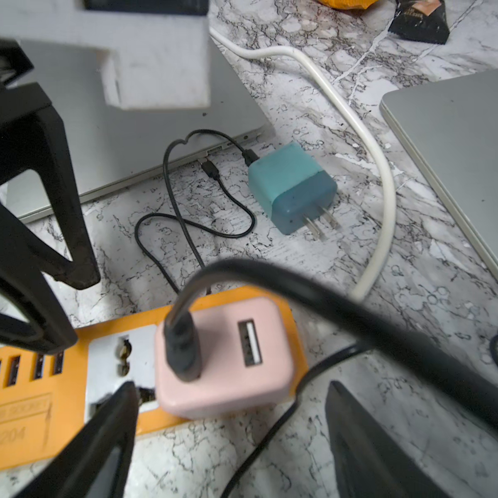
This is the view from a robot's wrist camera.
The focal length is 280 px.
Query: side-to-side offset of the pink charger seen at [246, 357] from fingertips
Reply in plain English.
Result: The lateral shift required before the jaws line up with the pink charger seen at [246, 357] is 3 mm right.
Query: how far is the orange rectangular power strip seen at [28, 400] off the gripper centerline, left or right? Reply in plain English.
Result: Seen from the wrist camera, the orange rectangular power strip seen at [28, 400] is offset from the fingertips by 93 mm left.
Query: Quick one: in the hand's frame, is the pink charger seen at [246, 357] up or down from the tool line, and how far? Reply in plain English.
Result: To line the gripper up with the pink charger seen at [246, 357] in its own frame, it must move 24 mm up.
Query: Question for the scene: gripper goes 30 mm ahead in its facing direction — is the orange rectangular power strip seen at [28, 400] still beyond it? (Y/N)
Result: N
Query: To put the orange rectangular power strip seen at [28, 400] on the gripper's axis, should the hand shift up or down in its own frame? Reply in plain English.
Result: In the gripper's own frame, pointing straight at the orange rectangular power strip seen at [28, 400] requires the gripper to move down.
